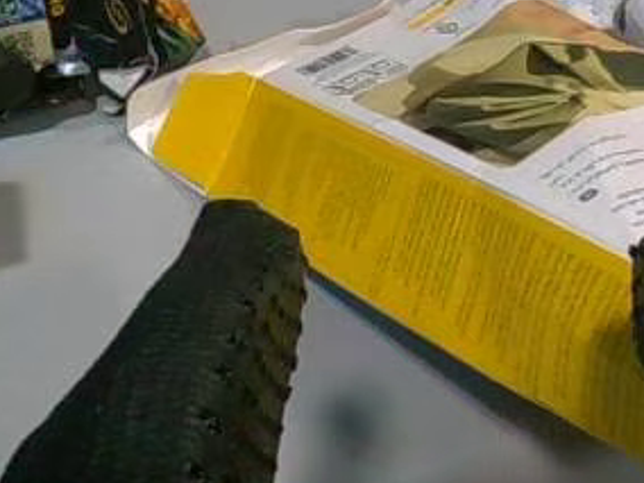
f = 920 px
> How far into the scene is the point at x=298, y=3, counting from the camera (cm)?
It's about 30.9 centimetres away.
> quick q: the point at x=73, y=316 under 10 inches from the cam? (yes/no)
Yes.
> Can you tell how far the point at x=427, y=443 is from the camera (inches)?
Roughly 7.4 inches from the viewpoint.
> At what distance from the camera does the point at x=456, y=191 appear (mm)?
It's 171 millimetres away.
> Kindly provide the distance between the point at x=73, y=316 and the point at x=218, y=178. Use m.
Looks like 0.049 metres.
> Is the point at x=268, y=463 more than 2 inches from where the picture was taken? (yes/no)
Yes.
